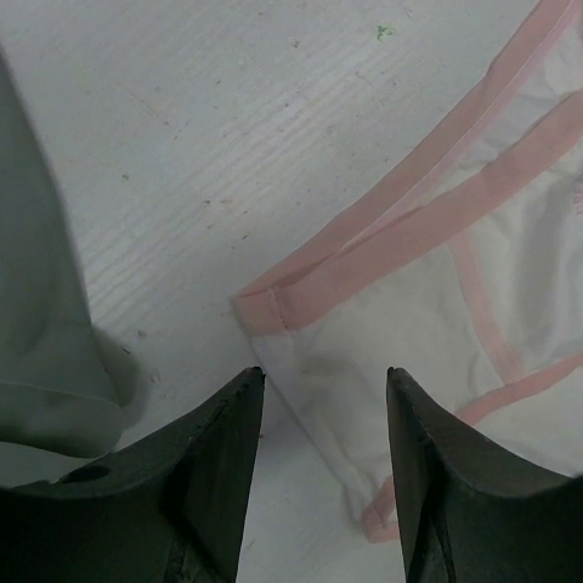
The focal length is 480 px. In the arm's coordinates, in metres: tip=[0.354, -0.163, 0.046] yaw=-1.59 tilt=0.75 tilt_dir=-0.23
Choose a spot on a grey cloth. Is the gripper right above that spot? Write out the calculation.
Grey cloth: at (17, 279)
Going straight down, the gripper lands at: (312, 348)
Offset right in the image ≈ -0.093 m
Offset up in the image ≈ 0.029 m
Image right, in the arm's axes = (cos(yaw), sin(yaw)) = (cos(-1.59), sin(-1.59)) = (-0.019, -1.000)
Image up, in the arm's axes = (-sin(yaw), cos(yaw)) = (1.000, -0.019)
Move = offset right * image right + offset up * image up = -0.093 * (-0.019, -1.000) + 0.029 * (1.000, -0.019) = (0.031, 0.092) m
Target = tip + move = (0.354, -0.163) + (0.031, 0.092) = (0.385, -0.071) m
Distance to move = sqrt(0.031^2 + 0.092^2) = 0.097 m
Lined up (within 0.02 m)? 0.097 >= 0.02, so no
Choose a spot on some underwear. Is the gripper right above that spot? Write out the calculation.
Underwear: at (539, 279)
Going straight down, the gripper lands at: (312, 348)
Offset right in the image ≈ 0.097 m
Offset up in the image ≈ 0.025 m
Image right, in the arm's axes = (cos(yaw), sin(yaw)) = (cos(-1.59), sin(-1.59)) = (-0.019, -1.000)
Image up, in the arm's axes = (-sin(yaw), cos(yaw)) = (1.000, -0.019)
Move = offset right * image right + offset up * image up = 0.097 * (-0.019, -1.000) + 0.025 * (1.000, -0.019) = (0.023, -0.097) m
Target = tip + move = (0.354, -0.163) + (0.023, -0.097) = (0.377, -0.260) m
Distance to move = sqrt(0.023^2 + (-0.097)^2) = 0.100 m
Lined up (within 0.02 m)? 0.100 >= 0.02, so no
